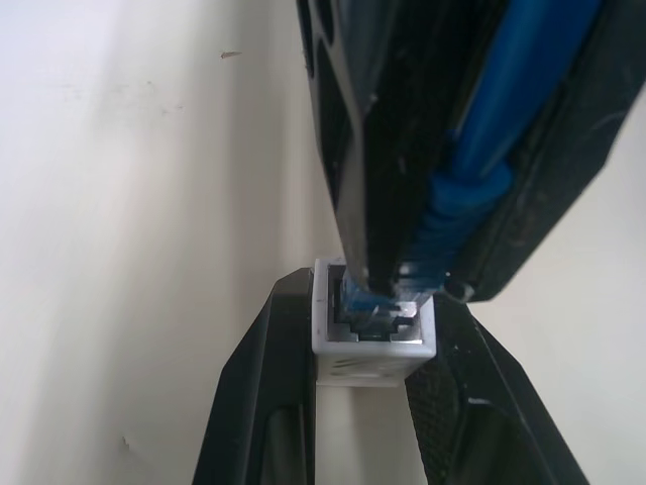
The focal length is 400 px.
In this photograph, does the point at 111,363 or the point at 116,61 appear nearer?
the point at 111,363

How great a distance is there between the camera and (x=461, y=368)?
6.3 cm

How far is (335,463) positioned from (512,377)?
4.4 centimetres

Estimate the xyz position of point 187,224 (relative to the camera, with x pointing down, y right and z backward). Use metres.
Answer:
(-0.005, -0.037, -0.107)

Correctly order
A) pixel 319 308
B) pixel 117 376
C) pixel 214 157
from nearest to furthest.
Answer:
pixel 319 308
pixel 117 376
pixel 214 157

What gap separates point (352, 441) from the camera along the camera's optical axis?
0.086 meters

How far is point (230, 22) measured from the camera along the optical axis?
13.6 cm

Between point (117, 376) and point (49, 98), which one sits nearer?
point (117, 376)

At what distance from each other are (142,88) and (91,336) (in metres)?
0.076

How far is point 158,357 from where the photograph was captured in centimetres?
9.4

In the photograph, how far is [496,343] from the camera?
68 millimetres

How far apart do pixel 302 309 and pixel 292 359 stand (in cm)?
1.1

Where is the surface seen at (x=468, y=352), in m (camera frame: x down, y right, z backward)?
(0.018, 0.024, -0.066)

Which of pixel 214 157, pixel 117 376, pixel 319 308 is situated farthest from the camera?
pixel 214 157

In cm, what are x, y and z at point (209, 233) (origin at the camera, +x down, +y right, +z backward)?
(-0.3, -3.0, -10.6)

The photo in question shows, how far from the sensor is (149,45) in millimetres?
129

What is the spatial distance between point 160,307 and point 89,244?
26 millimetres

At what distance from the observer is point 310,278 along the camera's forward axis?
8.3cm

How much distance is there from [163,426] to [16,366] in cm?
3.7

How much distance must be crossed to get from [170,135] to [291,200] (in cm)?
4.2

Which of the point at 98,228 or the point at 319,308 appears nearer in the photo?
the point at 319,308

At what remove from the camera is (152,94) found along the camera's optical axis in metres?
0.122

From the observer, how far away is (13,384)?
0.089 meters
